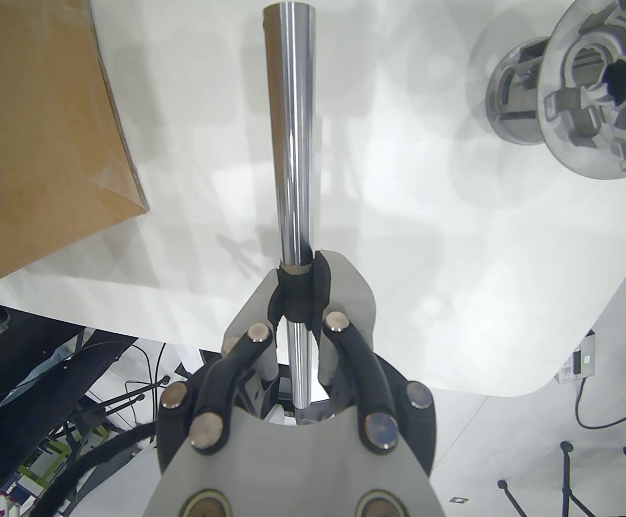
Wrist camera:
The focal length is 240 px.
Camera distance of the point at (335, 148)? Tell me briefly. -> Somewhere near 13.3 cm.
Say the depth of the polished silver steel rod at (291, 146). Tell me briefly. -> About 8.6 cm.
Which is farther away in this picture, the point at (192, 46) or the point at (164, 199)? Tell me briefly. -> The point at (164, 199) is farther.
